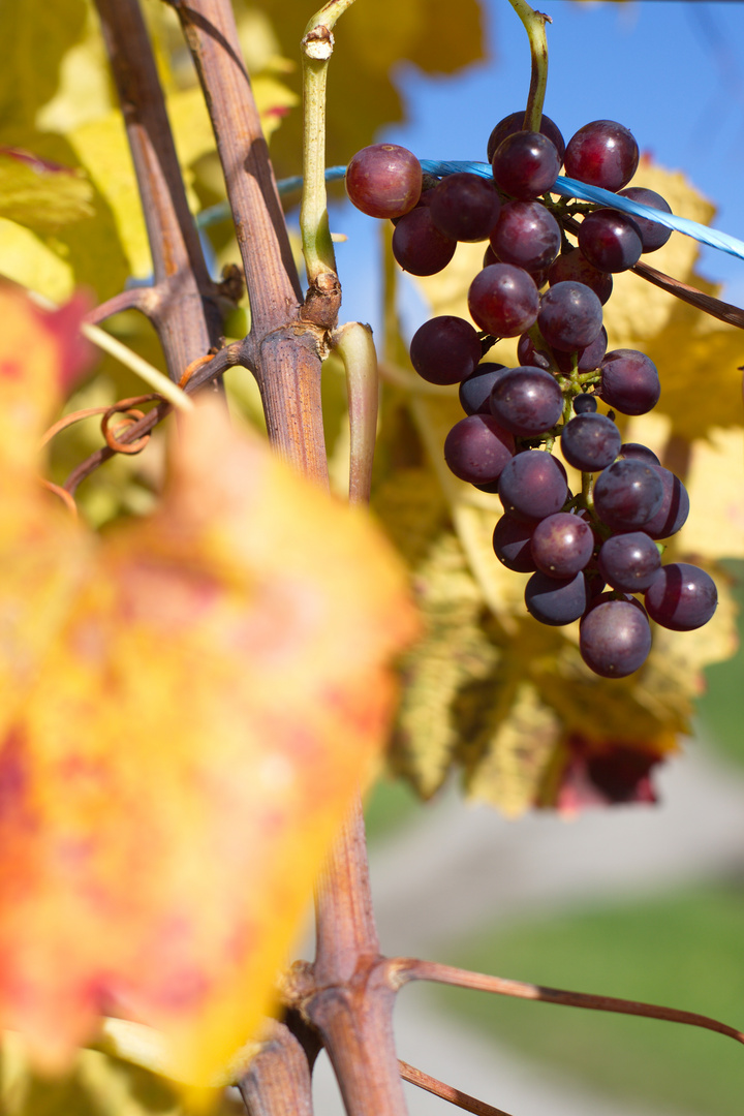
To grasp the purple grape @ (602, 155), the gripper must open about 0.016 meters.
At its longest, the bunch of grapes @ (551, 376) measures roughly 0.122 meters.
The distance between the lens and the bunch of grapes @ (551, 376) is 0.265 meters.
